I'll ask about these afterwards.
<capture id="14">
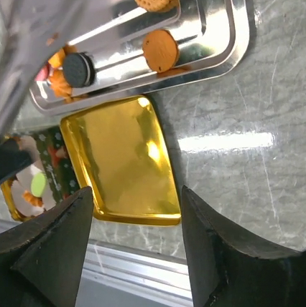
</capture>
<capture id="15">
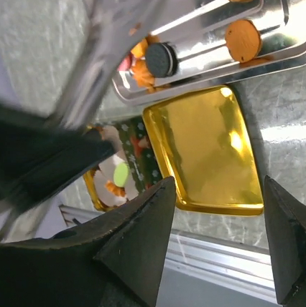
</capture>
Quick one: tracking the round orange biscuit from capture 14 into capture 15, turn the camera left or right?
right
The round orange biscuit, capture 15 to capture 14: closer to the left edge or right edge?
left edge
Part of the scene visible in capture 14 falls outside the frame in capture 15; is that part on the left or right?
right
